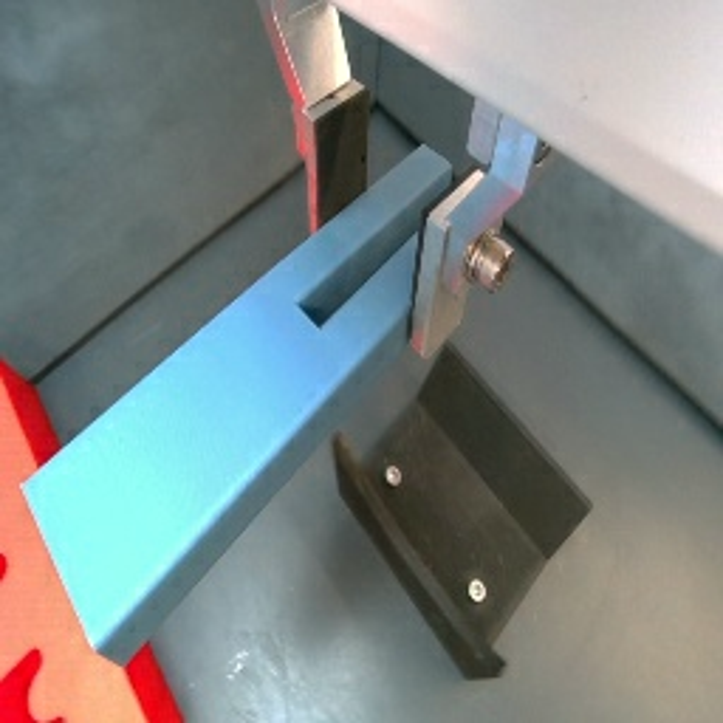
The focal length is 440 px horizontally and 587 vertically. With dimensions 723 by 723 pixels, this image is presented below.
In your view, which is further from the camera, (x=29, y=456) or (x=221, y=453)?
(x=29, y=456)

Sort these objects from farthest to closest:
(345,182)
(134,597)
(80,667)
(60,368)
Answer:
(60,368), (80,667), (345,182), (134,597)

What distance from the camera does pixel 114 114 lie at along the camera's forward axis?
13.52 inches

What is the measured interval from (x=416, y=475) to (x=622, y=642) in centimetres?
14.7

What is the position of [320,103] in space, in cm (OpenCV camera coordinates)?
(-1.0, -6.0, 13.6)

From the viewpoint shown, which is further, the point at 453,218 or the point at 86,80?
the point at 86,80

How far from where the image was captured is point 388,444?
31.6cm

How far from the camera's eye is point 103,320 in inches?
14.26

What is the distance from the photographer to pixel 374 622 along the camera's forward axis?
0.919 feet

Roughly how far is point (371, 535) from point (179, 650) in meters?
0.133

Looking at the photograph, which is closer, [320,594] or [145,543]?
[145,543]

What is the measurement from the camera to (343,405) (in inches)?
5.18

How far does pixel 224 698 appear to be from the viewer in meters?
0.267

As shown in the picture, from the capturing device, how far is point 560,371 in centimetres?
34.1

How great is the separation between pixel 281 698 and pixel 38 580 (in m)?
0.148

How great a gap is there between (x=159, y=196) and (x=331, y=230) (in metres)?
0.276

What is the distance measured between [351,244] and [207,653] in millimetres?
229

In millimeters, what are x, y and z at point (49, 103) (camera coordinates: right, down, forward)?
(-225, -145, 324)

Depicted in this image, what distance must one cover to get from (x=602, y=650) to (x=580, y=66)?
29.3 cm

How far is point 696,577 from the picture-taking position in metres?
0.284

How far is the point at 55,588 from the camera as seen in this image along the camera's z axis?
0.244 metres

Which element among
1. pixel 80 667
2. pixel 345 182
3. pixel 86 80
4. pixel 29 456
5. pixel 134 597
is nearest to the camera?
pixel 134 597

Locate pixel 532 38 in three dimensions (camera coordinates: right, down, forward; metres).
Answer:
(0.026, -0.036, 0.064)
